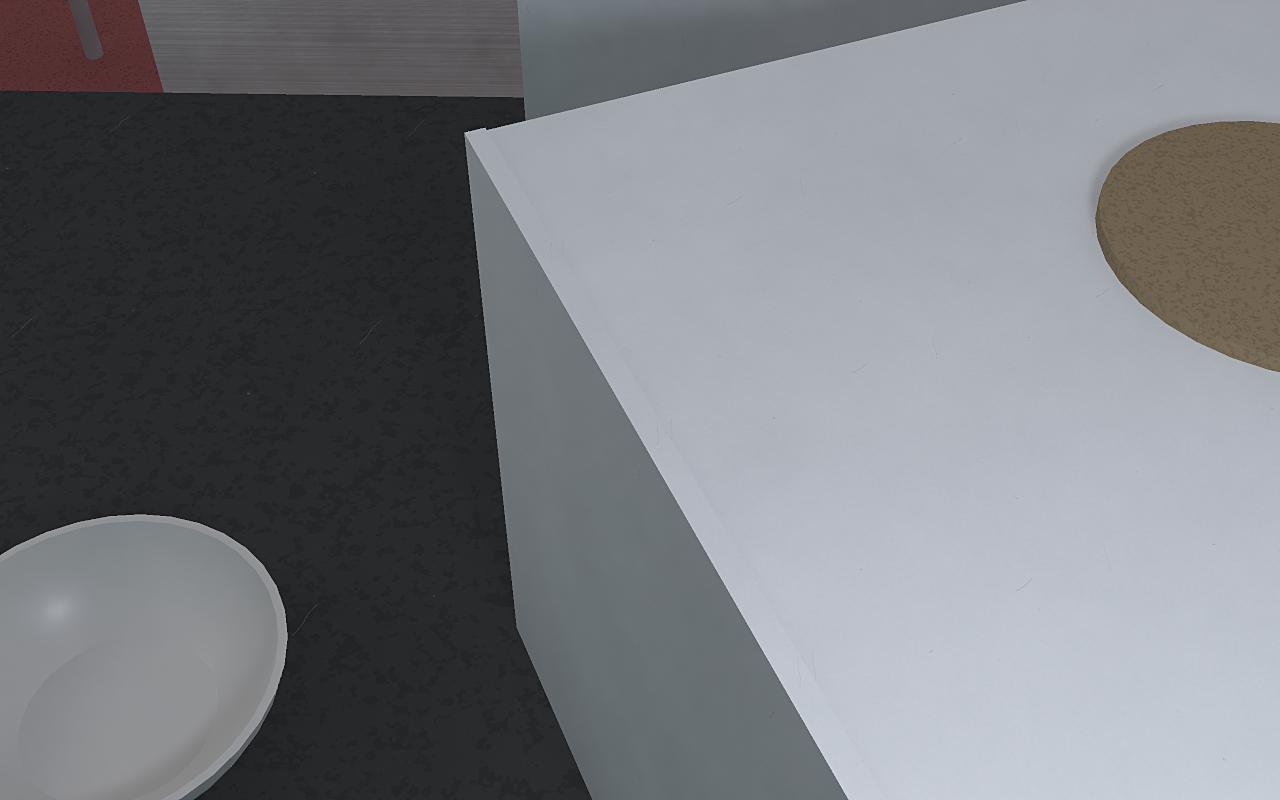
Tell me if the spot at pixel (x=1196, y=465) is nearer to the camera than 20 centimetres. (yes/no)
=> no
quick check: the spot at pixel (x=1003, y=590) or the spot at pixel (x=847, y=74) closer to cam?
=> the spot at pixel (x=1003, y=590)
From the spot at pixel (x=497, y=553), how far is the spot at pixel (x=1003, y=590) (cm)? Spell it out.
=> thirty centimetres
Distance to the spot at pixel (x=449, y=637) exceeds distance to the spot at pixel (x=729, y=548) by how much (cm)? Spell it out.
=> twenty-four centimetres
